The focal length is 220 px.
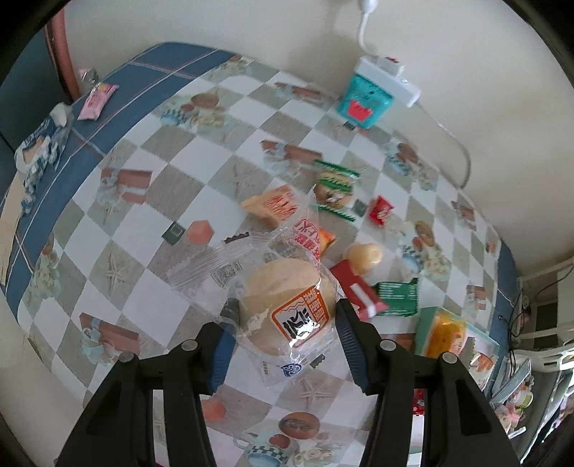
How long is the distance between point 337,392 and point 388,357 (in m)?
0.206

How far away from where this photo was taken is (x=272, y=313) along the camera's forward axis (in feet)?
0.314

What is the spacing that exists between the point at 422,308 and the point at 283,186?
0.868 ft

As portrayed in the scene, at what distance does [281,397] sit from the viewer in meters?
0.205

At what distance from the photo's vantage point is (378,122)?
37.5 cm

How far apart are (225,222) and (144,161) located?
0.156 m

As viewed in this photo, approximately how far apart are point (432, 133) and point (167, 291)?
0.531m

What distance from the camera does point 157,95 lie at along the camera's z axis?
27.8 centimetres

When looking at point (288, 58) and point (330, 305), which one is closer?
point (330, 305)

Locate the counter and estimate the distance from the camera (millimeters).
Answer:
(150,287), 207 millimeters

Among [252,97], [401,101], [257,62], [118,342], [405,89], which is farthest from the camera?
[257,62]

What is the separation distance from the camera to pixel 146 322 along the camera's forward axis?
19.5 cm

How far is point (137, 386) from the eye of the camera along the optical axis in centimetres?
5.1

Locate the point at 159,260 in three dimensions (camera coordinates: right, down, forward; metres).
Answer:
(-0.141, 0.015, 0.217)

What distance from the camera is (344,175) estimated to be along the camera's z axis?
0.277 m

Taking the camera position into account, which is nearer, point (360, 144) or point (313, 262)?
point (313, 262)

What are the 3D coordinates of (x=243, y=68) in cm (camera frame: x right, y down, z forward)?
(-8.8, -36.8, 33.8)

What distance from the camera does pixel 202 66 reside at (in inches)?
12.64
